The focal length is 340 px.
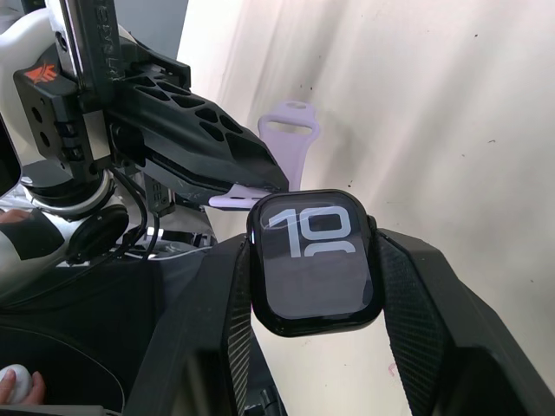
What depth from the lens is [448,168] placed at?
13.2 centimetres

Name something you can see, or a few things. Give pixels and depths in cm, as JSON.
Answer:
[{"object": "pale lavender strap", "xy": [291, 138], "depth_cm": 14.1}]

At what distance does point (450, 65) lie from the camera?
0.136 m

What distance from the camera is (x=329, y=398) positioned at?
175mm

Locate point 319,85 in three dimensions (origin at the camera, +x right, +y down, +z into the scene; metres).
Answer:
(0.026, -0.079, 0.219)

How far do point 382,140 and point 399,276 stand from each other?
101 mm

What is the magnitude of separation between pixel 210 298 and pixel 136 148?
80 millimetres

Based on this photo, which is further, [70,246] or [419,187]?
[70,246]

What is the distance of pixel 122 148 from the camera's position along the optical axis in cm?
12.6

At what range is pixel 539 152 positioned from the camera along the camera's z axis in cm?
10.5

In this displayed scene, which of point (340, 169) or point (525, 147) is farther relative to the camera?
point (340, 169)

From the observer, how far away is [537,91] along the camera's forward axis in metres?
0.108

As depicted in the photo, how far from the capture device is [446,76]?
0.450 ft

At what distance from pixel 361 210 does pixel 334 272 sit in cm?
2.2

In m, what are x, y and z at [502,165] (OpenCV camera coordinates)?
(0.076, -0.014, 0.115)

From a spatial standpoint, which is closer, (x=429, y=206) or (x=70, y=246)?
(x=429, y=206)

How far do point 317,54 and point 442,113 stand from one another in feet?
0.382

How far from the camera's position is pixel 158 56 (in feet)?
0.478
